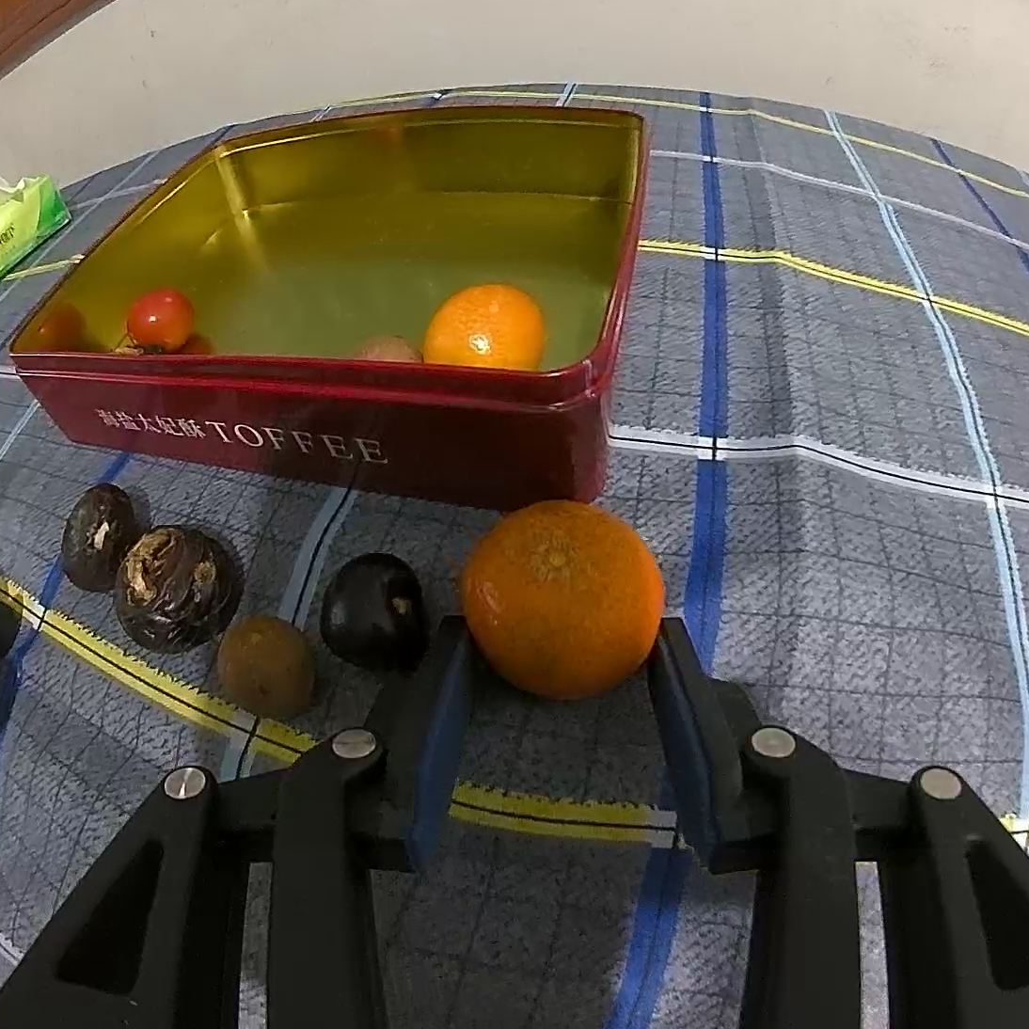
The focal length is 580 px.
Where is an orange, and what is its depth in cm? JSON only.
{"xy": [562, 598], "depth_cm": 10.3}
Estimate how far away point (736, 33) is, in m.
0.409
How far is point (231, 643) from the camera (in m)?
0.115
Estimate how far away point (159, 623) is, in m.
0.118
